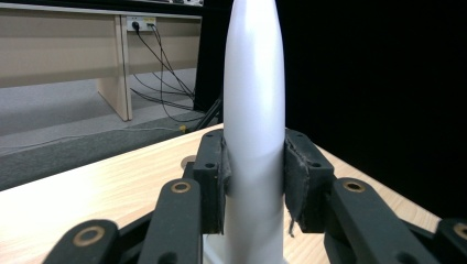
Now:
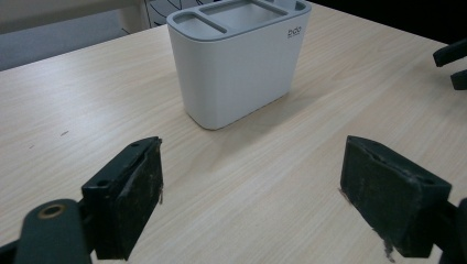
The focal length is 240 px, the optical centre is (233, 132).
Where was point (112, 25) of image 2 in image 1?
[89, 87]
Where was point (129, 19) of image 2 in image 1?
[106, 85]
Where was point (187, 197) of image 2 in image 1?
out of view
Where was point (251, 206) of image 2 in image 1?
out of view
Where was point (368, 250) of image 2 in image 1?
out of view
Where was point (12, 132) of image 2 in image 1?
out of view
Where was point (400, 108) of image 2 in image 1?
out of view
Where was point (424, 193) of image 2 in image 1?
on the gripper
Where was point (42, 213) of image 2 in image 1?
on the gripper
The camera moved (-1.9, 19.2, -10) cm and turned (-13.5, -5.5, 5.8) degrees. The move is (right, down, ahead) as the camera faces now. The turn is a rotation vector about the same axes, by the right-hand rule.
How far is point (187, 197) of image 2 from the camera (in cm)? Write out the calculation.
Same point in image 1: out of view, so can't triangulate
Depth: about 22.1 cm
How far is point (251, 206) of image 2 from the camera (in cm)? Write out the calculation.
Same point in image 1: out of view, so can't triangulate
Depth: about 21.6 cm
